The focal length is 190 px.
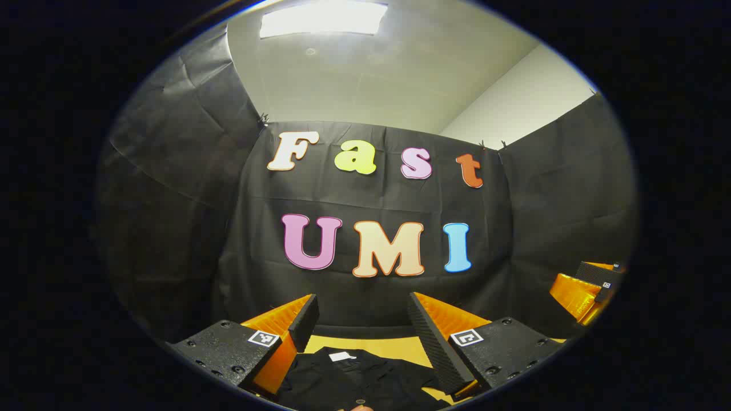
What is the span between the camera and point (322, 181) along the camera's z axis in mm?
872

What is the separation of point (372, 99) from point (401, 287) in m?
2.062

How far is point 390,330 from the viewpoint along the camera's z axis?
0.677m

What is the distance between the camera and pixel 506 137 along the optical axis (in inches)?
41.02

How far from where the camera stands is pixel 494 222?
0.787 m

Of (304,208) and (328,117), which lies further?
(328,117)

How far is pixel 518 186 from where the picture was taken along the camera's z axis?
0.744 meters

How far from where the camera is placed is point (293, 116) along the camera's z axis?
1913mm

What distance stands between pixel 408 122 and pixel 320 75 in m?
1.288

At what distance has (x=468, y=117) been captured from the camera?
5.240 ft

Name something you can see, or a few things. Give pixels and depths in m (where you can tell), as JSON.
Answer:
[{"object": "small white neck label", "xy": [341, 356]}, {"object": "ceiling light", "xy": [322, 17]}, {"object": "black garment", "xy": [365, 379]}, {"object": "wooden table", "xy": [371, 344], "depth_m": 0.521}]

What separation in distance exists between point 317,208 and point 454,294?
0.820 meters

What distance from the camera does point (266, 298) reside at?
67.5 cm

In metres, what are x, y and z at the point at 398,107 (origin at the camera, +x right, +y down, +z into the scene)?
(0.392, -1.349, 1.826)

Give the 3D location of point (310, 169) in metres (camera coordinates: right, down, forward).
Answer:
(-0.283, -0.225, 0.893)

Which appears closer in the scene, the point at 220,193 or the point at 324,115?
the point at 220,193

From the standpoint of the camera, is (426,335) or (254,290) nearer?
(426,335)

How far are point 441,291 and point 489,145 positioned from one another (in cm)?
140.8
